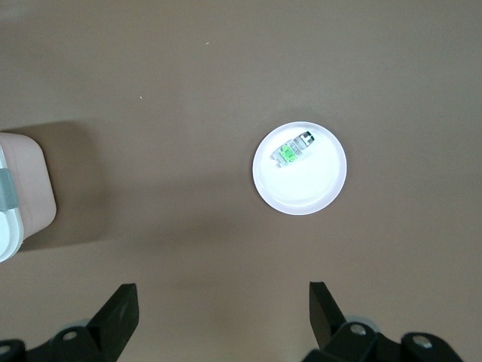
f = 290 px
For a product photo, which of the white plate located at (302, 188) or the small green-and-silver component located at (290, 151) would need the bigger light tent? the white plate
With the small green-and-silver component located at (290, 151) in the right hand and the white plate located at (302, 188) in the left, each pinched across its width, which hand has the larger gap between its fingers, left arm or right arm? left arm
